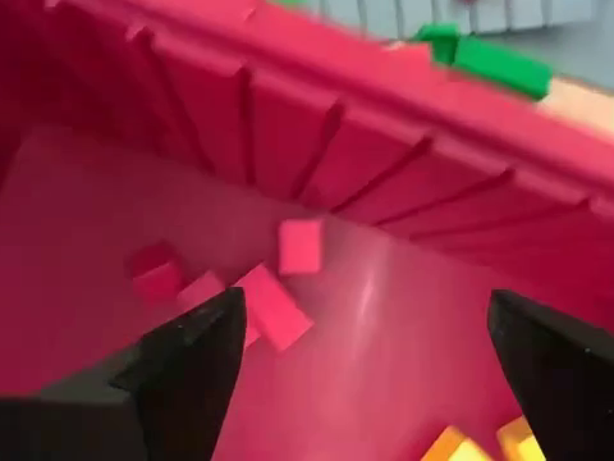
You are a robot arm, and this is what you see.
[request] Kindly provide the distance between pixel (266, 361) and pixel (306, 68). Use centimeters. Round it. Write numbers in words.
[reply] twenty-four centimetres
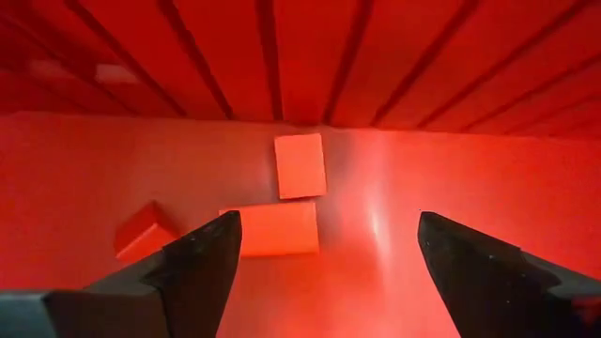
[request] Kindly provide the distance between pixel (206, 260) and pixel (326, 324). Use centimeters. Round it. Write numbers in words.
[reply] fifteen centimetres
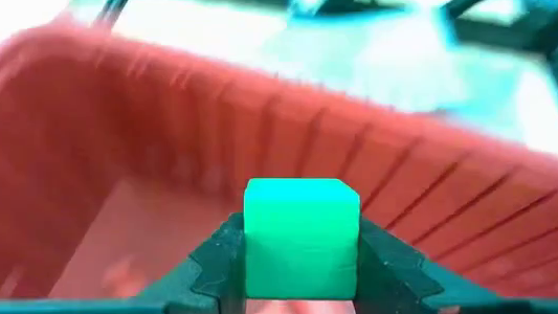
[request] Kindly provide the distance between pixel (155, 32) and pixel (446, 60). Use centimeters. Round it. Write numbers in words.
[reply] forty-six centimetres
